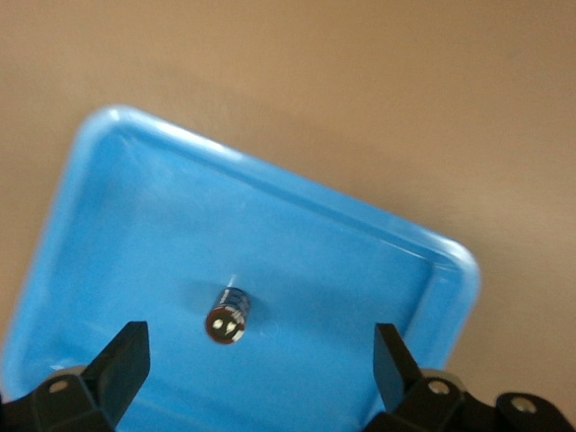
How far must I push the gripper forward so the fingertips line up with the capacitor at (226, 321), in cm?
11.1 cm
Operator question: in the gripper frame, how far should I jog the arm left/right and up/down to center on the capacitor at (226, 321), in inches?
left 1.3 in, then down 1.4 in
